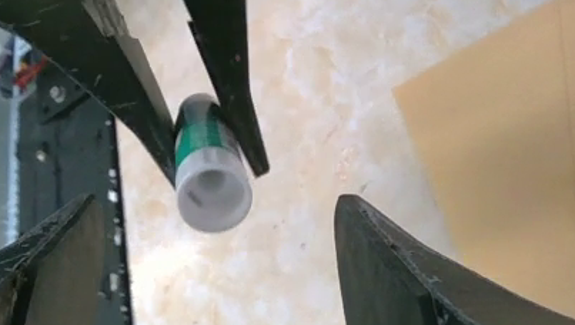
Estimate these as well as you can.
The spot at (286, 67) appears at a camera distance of 0.385 m.
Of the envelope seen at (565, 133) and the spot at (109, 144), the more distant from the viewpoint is the spot at (109, 144).
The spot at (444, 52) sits 0.325 m from the camera.
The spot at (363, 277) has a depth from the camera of 0.121 m.
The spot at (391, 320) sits 0.101 m from the camera.
